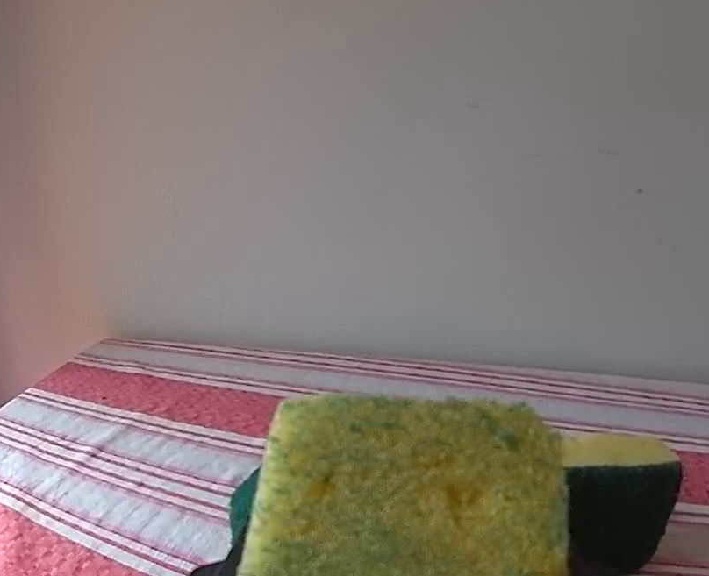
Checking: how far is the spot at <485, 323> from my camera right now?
39.4 centimeters

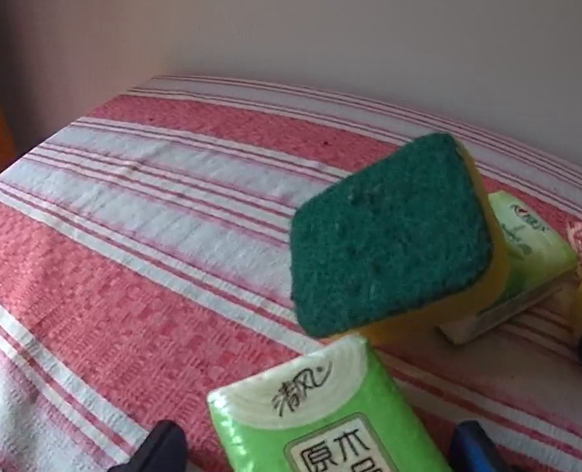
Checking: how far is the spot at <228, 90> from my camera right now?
34.8 centimeters

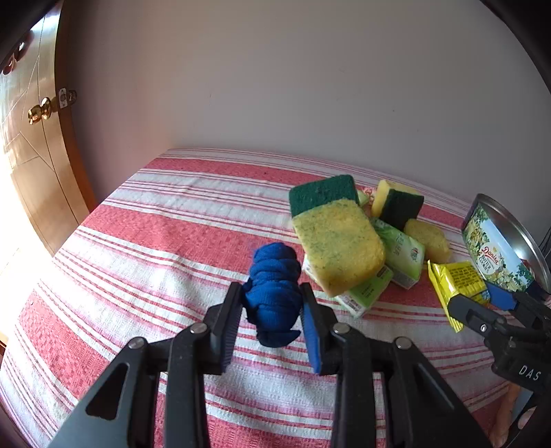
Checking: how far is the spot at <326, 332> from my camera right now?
7.3 centimeters

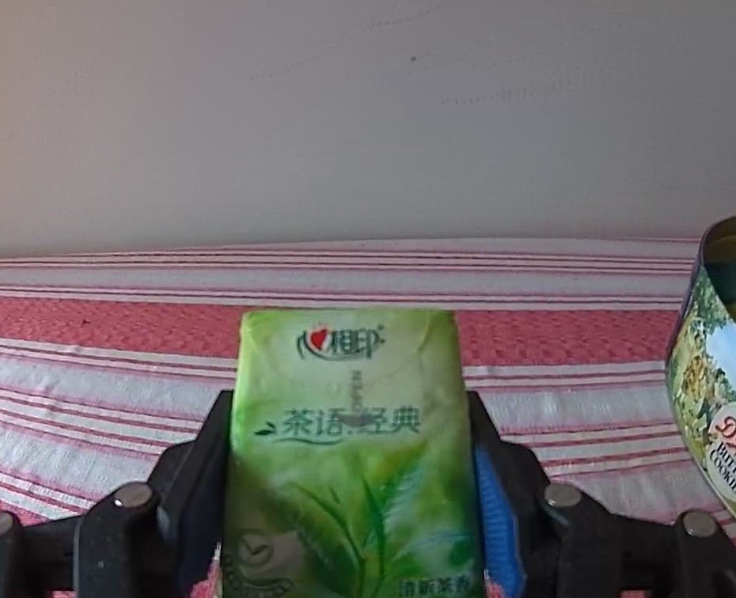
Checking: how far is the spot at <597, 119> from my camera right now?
33.0 centimeters

